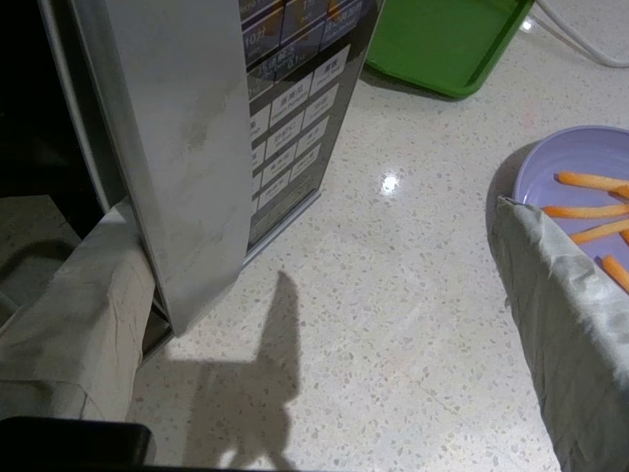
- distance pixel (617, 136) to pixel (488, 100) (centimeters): 10.2
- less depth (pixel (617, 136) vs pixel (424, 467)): pixel (424, 467)
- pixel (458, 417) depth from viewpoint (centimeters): 27.9
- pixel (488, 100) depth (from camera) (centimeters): 40.6
